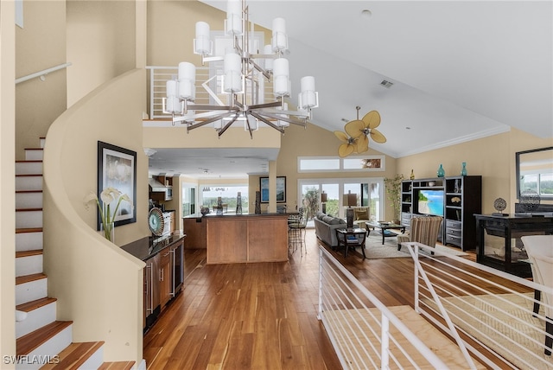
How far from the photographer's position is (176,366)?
231 cm

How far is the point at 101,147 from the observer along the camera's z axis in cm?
303

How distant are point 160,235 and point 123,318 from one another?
1.82 meters

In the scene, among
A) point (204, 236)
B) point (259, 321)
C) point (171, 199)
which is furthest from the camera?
point (171, 199)

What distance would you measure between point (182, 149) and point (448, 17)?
4.07m

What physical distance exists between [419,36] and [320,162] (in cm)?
709

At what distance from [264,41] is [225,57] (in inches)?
181

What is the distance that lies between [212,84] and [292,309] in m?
4.13

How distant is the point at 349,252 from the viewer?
249 inches

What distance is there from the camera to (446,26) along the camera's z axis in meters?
3.11

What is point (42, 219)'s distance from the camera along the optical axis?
2285mm

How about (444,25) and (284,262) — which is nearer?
(444,25)

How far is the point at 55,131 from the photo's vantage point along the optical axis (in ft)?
8.05

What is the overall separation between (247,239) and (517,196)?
552cm

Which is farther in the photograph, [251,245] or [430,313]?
[251,245]

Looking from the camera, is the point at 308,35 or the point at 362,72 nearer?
the point at 308,35

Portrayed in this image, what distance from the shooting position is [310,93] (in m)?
2.22

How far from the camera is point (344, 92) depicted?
658 cm

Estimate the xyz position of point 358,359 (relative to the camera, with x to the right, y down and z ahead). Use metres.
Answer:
(0.75, 1.59, 2.43)

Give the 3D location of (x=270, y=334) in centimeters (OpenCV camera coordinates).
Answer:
(-6, 157, 278)

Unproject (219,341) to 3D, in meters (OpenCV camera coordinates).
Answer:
(-0.57, 1.58, 2.68)

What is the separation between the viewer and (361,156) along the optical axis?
34.2 ft

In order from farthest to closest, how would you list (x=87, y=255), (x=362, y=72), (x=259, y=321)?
(x=362, y=72)
(x=259, y=321)
(x=87, y=255)
